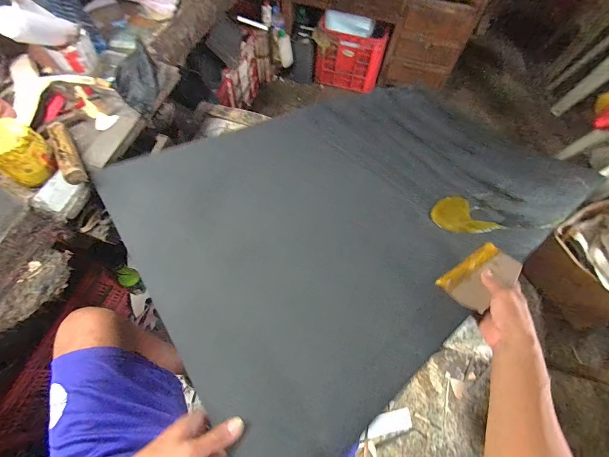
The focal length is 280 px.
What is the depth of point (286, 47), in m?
1.491
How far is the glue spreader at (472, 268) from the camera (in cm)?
51.7
